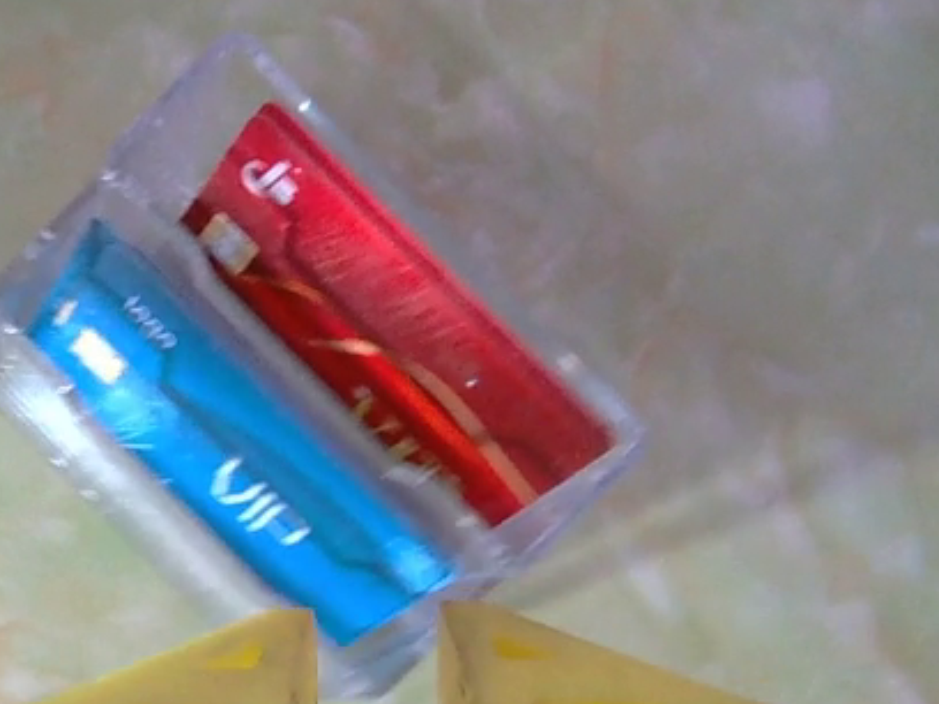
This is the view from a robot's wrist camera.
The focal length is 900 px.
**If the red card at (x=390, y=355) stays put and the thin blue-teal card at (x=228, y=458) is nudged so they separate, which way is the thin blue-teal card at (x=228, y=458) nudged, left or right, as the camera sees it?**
left

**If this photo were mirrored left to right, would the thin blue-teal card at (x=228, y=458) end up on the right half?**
yes

